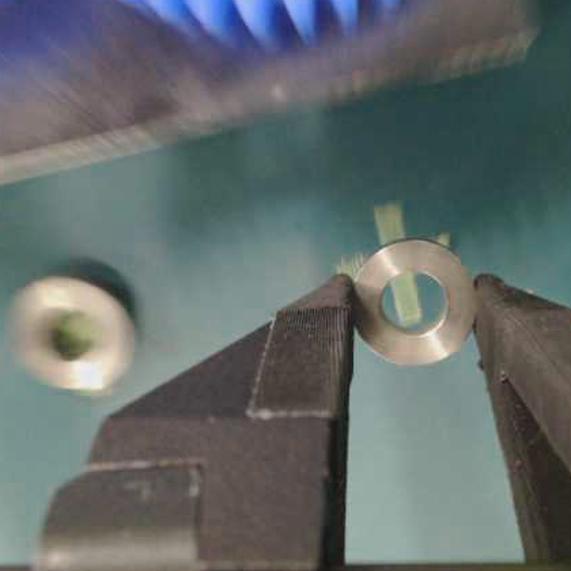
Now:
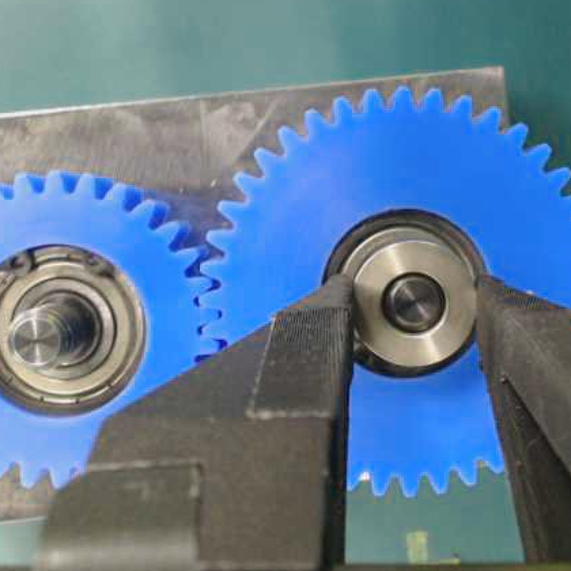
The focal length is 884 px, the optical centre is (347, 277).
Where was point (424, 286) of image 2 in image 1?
moved
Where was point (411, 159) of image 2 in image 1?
out of view
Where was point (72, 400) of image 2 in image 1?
out of view
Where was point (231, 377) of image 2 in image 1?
on the gripper
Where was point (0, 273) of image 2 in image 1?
out of view
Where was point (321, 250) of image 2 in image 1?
out of view
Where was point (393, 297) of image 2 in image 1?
moved
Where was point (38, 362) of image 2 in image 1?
out of view
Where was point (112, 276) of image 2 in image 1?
out of view
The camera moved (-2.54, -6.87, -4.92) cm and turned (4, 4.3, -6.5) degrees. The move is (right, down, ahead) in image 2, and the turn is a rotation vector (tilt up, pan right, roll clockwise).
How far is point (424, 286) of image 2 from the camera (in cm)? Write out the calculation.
In image 1: it moved, so can't triangulate
Depth ≈ 17.2 cm
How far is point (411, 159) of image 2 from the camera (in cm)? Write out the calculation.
In image 1: out of view, so can't triangulate
Depth ≈ 17.2 cm
